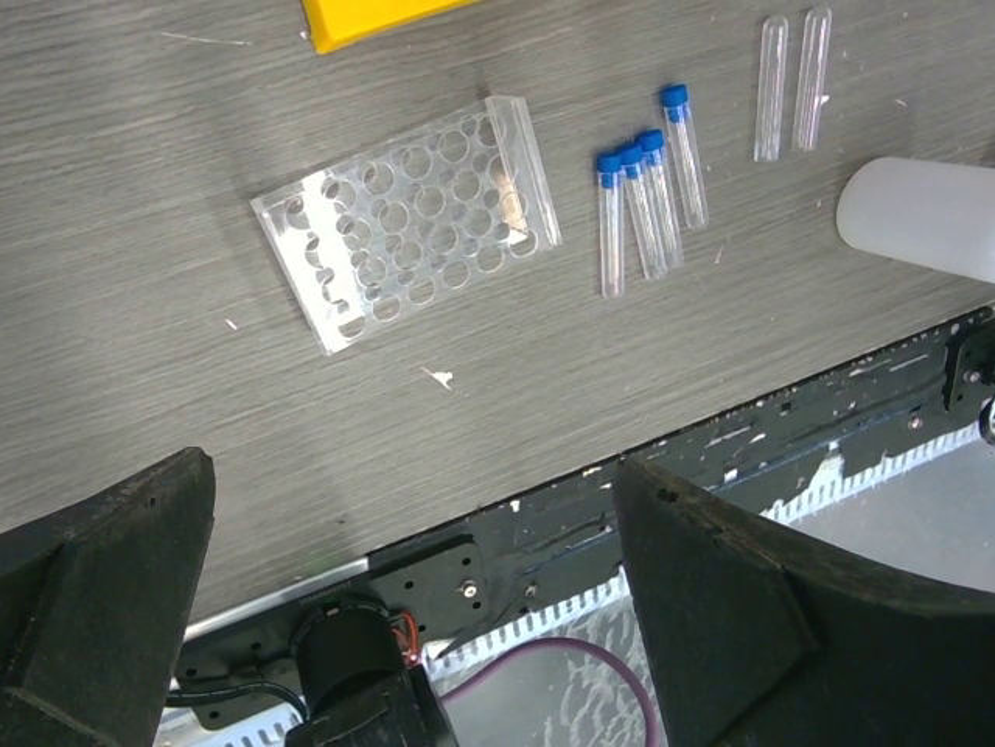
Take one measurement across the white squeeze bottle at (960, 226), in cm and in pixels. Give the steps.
Real size ≈ 5.8 cm
Edges: (955, 272), (967, 167)
Apparent size = √((967 − 955)² + (272 − 167)²) = 106 px
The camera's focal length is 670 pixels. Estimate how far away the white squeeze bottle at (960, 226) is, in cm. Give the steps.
Distance from the camera = focal length × real size / apparent size = 670 × 5.8 / 106 = 36.7 cm
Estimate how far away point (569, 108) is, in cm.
34.9
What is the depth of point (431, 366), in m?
0.38
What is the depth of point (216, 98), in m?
0.30
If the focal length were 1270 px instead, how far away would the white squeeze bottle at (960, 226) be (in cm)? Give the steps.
Distance from the camera = focal length × real size / apparent size = 1270 × 5.8 / 106 = 69.5 cm
